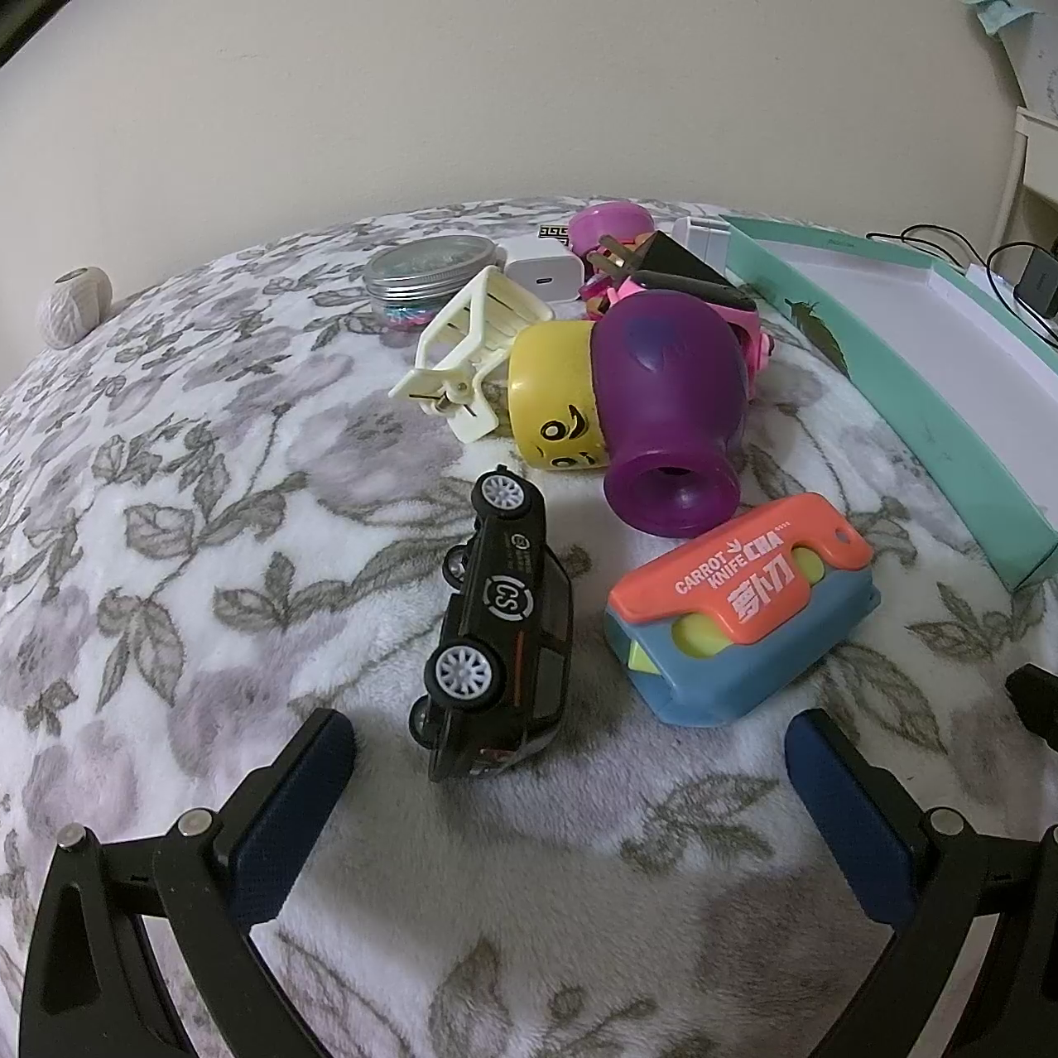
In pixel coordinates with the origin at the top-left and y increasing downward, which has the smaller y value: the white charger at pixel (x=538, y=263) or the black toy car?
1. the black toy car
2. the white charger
2. the white charger
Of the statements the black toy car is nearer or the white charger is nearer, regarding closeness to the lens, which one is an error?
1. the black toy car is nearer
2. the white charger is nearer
2. the white charger is nearer
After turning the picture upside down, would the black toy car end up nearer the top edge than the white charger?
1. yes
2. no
1. yes
